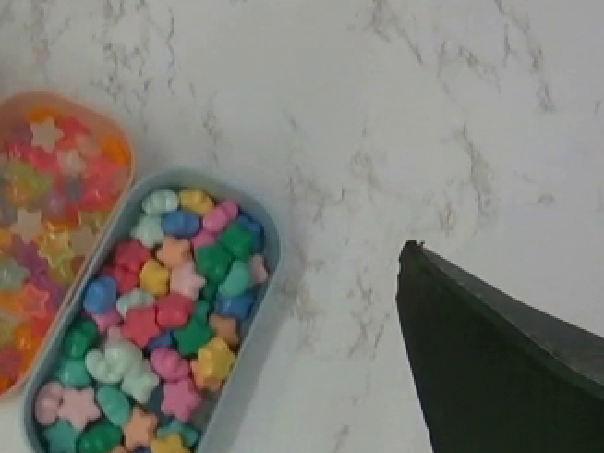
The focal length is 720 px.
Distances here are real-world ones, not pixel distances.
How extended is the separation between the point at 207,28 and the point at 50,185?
0.164m

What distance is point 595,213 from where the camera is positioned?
0.529 metres

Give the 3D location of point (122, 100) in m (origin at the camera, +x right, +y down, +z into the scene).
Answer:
(-0.123, -0.086, 0.481)

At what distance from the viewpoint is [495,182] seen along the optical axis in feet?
1.707

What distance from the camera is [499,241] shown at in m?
0.509

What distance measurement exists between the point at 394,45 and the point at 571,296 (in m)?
0.210

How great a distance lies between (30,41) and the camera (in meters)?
0.479

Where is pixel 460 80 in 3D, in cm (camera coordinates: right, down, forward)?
(11.4, -10.7, 53.7)

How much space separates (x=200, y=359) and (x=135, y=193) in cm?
10.5

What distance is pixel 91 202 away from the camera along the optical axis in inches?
17.37

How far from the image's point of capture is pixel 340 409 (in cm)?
45.7

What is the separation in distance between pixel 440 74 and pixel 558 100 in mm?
89

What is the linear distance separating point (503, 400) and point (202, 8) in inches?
18.03

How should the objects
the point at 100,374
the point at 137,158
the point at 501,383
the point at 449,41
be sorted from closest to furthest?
the point at 501,383 → the point at 100,374 → the point at 137,158 → the point at 449,41

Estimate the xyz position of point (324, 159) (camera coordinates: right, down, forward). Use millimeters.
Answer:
(14, -46, 499)

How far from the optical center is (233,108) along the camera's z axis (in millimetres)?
496

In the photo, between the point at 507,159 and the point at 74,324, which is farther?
the point at 507,159

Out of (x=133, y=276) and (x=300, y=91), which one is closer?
(x=133, y=276)

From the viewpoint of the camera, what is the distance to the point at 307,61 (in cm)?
51.7

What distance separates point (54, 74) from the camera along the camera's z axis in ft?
1.562

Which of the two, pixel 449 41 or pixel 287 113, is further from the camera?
pixel 449 41

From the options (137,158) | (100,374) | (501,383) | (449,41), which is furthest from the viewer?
(449,41)
